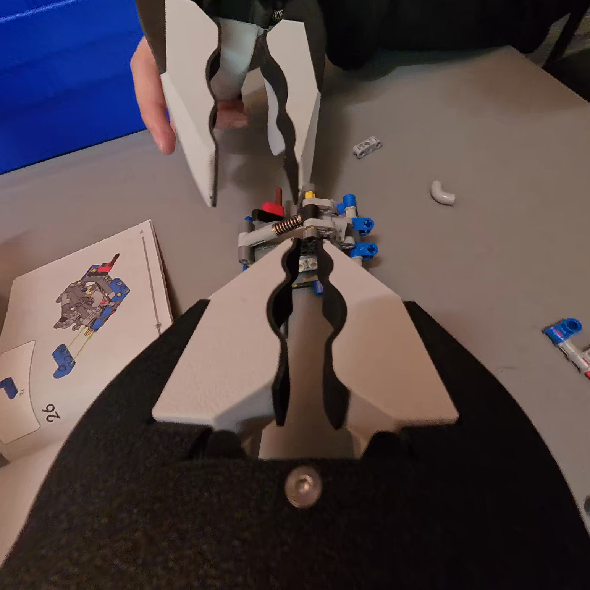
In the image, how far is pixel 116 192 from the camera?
0.861 feet

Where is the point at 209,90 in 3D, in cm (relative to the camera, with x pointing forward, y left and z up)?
(14.8, 4.2, 10.3)

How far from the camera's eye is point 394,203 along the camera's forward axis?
0.213 m

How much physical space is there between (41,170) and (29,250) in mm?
98

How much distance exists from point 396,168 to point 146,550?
245mm

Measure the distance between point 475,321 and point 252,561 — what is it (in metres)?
0.166

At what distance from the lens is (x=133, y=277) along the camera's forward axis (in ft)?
0.695

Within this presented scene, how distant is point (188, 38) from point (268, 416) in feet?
0.581

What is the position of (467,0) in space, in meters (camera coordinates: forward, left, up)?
(0.233, -0.144, 0.245)

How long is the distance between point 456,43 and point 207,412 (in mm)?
366

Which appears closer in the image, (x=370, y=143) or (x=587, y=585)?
(x=587, y=585)

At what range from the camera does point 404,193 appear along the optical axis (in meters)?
0.215

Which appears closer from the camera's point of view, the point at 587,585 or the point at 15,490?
the point at 587,585

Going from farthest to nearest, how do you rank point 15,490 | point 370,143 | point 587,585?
point 370,143 > point 15,490 > point 587,585

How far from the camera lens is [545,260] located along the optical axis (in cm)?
17.7

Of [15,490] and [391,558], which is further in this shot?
[15,490]

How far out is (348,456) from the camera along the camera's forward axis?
0.506 feet

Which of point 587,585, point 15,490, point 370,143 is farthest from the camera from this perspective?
point 370,143

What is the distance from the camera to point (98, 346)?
0.605 feet

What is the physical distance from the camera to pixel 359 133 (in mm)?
249

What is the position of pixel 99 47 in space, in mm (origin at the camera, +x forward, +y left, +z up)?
(228, 147, 189)

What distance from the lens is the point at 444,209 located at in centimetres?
20.4
